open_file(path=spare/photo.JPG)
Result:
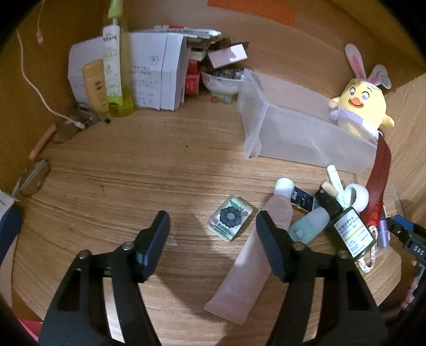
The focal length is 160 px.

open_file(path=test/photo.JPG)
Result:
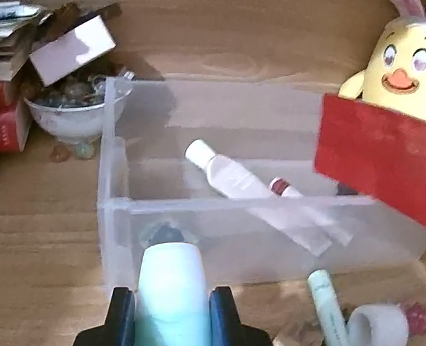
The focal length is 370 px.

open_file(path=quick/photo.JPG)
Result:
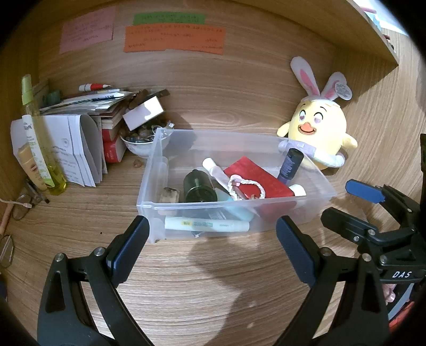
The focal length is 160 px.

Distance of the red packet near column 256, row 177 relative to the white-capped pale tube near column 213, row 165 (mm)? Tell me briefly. About 78 millimetres apart.
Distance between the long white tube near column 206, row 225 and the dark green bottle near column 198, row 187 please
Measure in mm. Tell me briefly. My estimate is 46 millimetres.
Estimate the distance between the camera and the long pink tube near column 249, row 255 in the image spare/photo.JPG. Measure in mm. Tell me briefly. Its depth is about 117 millimetres.
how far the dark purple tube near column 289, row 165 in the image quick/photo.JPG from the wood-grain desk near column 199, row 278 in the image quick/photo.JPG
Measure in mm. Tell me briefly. Around 196 millimetres.
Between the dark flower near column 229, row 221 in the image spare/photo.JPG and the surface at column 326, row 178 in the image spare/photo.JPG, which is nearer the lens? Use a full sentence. The dark flower near column 229, row 221 in the image spare/photo.JPG is the nearer one.
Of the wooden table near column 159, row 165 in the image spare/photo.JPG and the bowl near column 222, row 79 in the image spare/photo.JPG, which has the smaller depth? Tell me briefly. The wooden table, by the look of it.
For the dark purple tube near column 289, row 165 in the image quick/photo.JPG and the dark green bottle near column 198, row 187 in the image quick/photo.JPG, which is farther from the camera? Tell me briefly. the dark purple tube
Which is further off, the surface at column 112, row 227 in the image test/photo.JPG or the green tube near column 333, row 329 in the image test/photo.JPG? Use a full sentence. The green tube near column 333, row 329 in the image test/photo.JPG sits farther back.
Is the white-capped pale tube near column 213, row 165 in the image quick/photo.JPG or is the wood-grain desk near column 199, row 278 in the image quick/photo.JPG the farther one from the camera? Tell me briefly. That would be the white-capped pale tube.
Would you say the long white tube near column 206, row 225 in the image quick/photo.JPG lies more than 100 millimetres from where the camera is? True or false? true
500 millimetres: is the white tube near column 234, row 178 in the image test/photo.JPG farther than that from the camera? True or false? false
